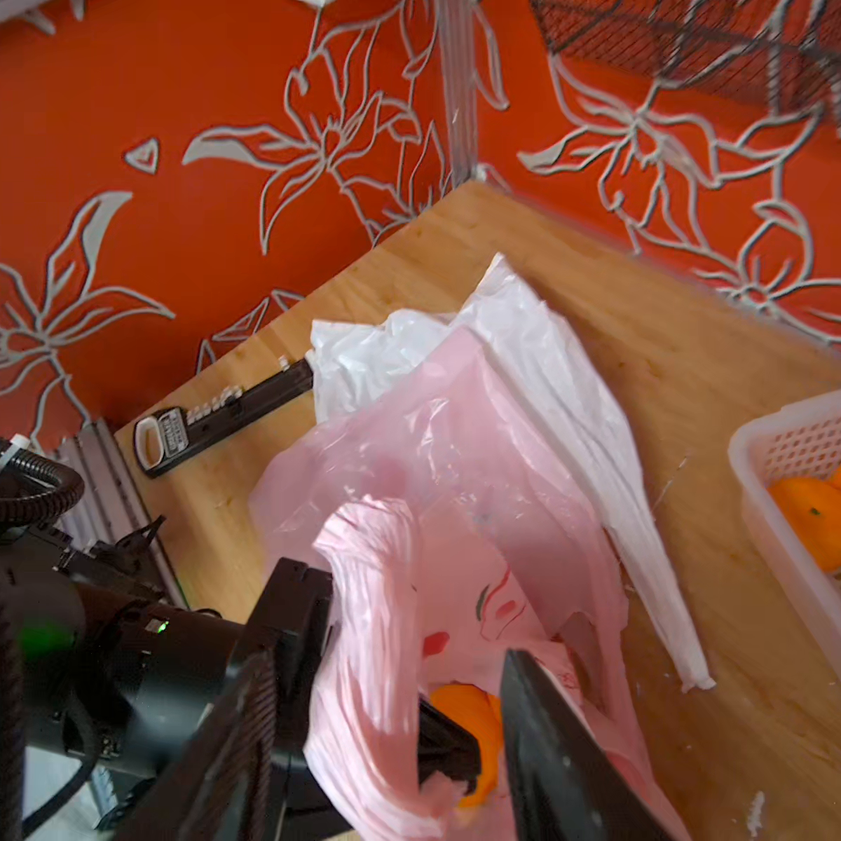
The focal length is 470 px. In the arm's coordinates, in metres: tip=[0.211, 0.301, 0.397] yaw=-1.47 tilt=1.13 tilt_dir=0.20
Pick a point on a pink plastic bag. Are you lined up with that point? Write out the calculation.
Pink plastic bag: pixel (432, 450)
Spot straight below the gripper: (460, 741)
Gap right in the picture ≈ -0.028 m
Gap up in the picture ≈ 0.261 m
Picture right, in the arm's axes = (cos(yaw), sin(yaw)) = (cos(-1.47), sin(-1.47)) = (0.101, -0.995)
Picture up, in the arm's axes = (-sin(yaw), cos(yaw)) = (0.995, 0.101)
Move = gap right × picture right + gap up × picture up = -0.028 × (0.101, -0.995) + 0.261 × (0.995, 0.101) = (0.257, 0.054) m
Goal = tip + move = (0.211, 0.301) + (0.257, 0.054) = (0.468, 0.355) m
Distance to move = √(0.257² + 0.054²) = 0.263 m
Lined up (within 0.02 m)? 0.263 ≥ 0.02, so no
